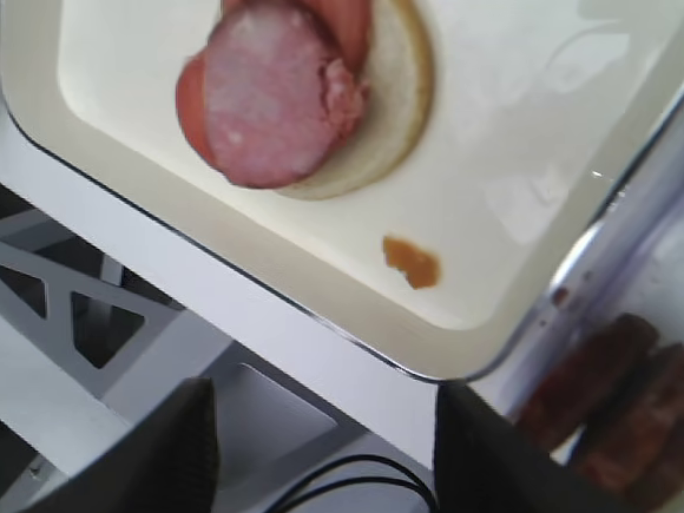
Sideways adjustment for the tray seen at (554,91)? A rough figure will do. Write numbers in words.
right by seven centimetres
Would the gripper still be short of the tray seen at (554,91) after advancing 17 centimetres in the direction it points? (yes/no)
no
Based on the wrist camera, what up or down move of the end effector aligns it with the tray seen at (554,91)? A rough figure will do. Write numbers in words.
up by six centimetres
